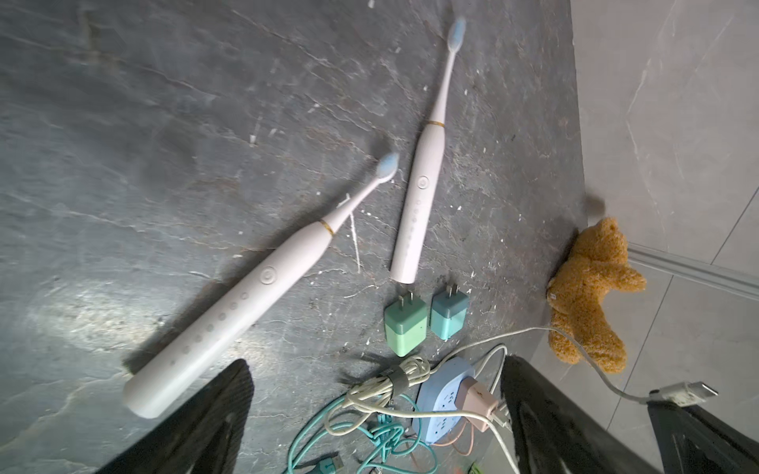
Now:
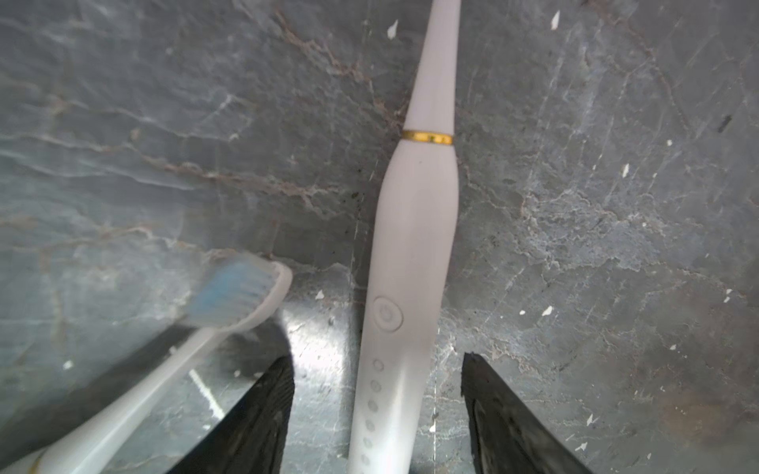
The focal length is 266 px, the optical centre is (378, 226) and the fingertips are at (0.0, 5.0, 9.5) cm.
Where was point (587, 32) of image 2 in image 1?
[474, 97]
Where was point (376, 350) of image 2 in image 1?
[417, 197]
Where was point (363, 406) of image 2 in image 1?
[410, 219]
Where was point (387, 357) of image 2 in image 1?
[422, 199]
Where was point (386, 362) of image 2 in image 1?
[421, 202]
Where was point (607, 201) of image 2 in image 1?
[478, 161]
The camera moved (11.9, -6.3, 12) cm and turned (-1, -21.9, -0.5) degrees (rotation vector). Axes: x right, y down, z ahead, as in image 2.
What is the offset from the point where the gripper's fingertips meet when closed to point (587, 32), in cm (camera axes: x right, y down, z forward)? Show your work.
Match in image 1: (474, 97)
Lens distortion: small
Without the rotation = (474, 97) rotated by (1, 21.9, 0.5) degrees = (619, 58)
Shift in x = 619 - 587 = 32 px
Pixels from centre = 619 - 378 = 241 px
Depth = (focal length × move right - pixels from centre × move ahead) / shift = (266 × 11.9 - 241 × 12) / 32 = (3165.4 - 2892) / 32 = 273.4 / 32 = 8.5 cm
Right of the camera ≈ 6.7 cm
Down from the camera ≈ -5.8 cm
From the fingertips = (right, down, depth) - fingertips = (6.7, -5.8, 8.5) - (0.0, 5.0, 9.5) = (6.7, -10.8, -1.0) cm
Between the fingers? no
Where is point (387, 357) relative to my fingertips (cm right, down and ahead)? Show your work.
Match in image 1: (422, 199)
Lens distortion: small
Without the rotation = (422, 199) rotated by (1, 21.9, 0.5) degrees = (540, 191)
Shift in y = 191 - 357 = -166 px
Pixels from centre = 191 - 226 = -35 px
Depth = (focal length × move down - pixels from centre × move ahead) / shift = (266 × (-6.3) - (-35) × 12) / (-166) = (-1675.8 - (-420)) / (-166) = -1255.8 / (-166) = 7.6 cm
Right of the camera ≈ 0.2 cm
Down from the camera ≈ 3.5 cm
From the fingertips = (right, down, depth) - fingertips = (0.2, 3.5, 7.6) - (0.0, 5.0, 9.5) = (0.2, -1.5, -1.9) cm
Between the fingers? no
